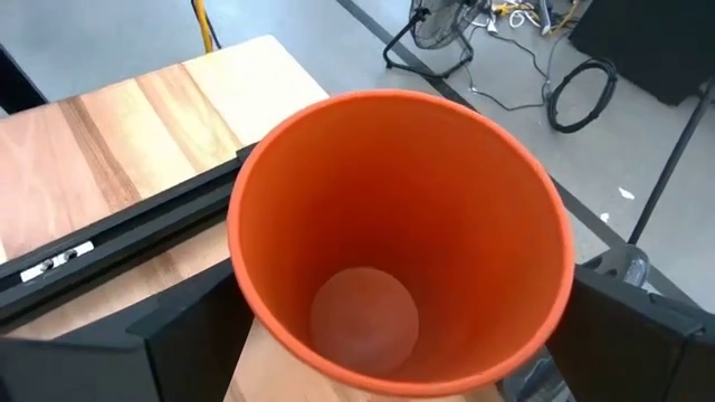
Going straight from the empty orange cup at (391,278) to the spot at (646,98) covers 2048 millimeters.
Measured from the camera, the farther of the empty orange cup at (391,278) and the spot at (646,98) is the spot at (646,98).
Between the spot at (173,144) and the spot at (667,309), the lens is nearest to the spot at (667,309).
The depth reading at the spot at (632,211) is 1298 millimeters.
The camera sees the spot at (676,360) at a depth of 60 millimeters.
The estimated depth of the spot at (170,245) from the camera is 182 millimeters.
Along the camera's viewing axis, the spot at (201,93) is 244 millimeters out.
